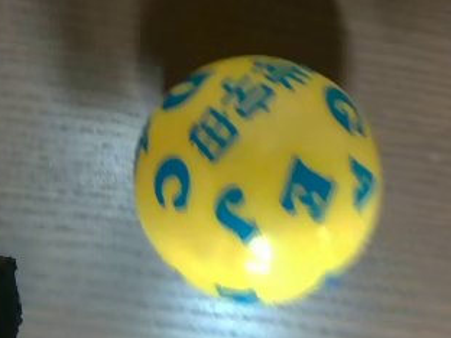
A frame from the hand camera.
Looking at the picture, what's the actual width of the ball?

5.8 centimetres

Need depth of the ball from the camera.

9.8 centimetres

